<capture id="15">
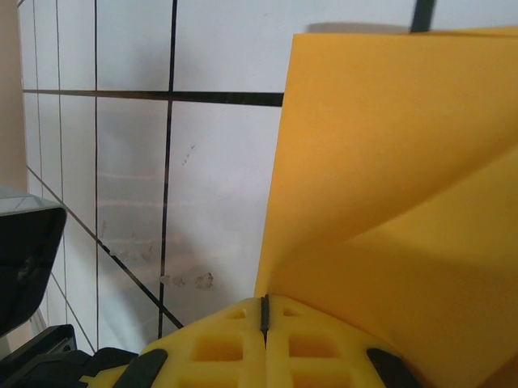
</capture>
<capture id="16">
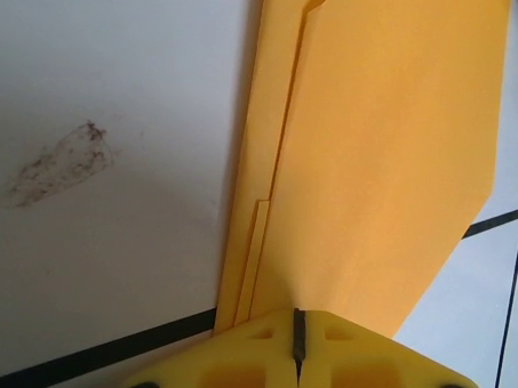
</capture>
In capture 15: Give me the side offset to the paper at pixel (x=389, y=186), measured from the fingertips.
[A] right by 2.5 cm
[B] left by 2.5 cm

[A] right by 2.5 cm

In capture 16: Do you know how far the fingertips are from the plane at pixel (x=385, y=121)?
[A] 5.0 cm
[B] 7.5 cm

[A] 5.0 cm

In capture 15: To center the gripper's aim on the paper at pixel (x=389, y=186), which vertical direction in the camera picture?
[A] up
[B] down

[A] up

